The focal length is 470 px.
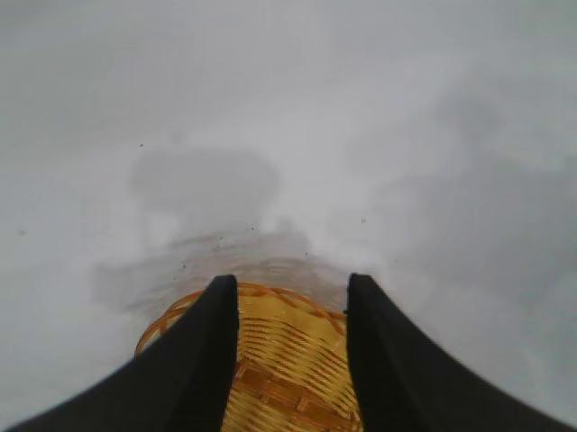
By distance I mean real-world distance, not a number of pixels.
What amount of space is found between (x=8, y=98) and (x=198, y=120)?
0.372ft

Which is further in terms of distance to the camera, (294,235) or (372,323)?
(294,235)

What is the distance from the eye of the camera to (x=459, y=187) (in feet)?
0.948

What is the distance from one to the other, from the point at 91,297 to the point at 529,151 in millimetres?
281

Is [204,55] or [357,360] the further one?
[204,55]

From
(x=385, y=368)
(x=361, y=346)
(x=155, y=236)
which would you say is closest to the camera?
(x=385, y=368)

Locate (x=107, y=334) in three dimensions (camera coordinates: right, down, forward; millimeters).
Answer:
(-110, 77, 277)

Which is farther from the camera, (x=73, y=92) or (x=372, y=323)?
(x=73, y=92)

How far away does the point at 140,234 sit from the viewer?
281 millimetres

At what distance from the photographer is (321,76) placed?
290mm

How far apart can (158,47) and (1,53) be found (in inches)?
3.66

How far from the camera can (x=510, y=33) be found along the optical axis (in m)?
0.296

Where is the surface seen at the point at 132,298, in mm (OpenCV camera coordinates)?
(-96, 56, 279)

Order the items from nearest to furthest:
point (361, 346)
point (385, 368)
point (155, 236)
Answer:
point (385, 368) < point (361, 346) < point (155, 236)

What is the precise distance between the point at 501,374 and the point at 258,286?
155 mm

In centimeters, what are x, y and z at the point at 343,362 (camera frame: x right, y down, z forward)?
(2.9, 9.3, 27.3)

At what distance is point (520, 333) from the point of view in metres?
0.283

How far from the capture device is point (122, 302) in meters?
0.278

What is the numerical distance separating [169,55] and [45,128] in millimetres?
87

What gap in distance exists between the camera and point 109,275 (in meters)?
0.279

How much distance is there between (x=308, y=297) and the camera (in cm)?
28.2

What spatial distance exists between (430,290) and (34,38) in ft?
0.933

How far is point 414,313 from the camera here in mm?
283
